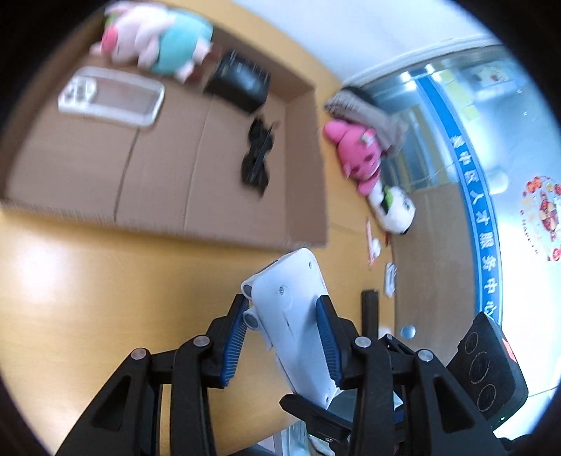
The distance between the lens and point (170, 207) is 23.2 cm.
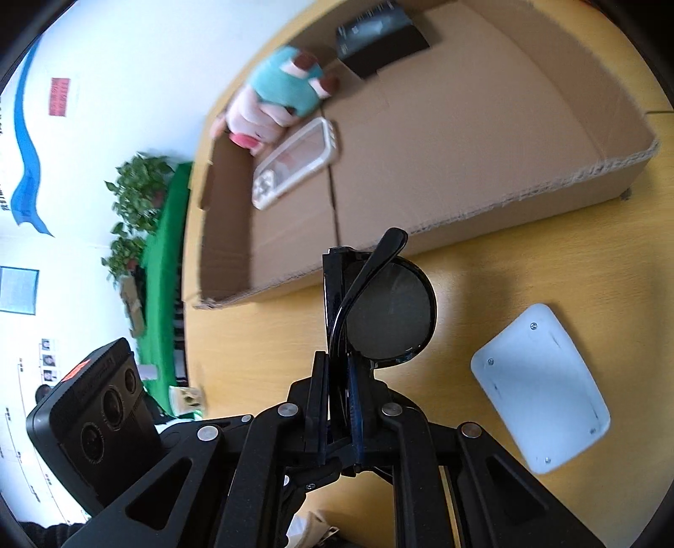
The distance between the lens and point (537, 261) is 13.9 cm.
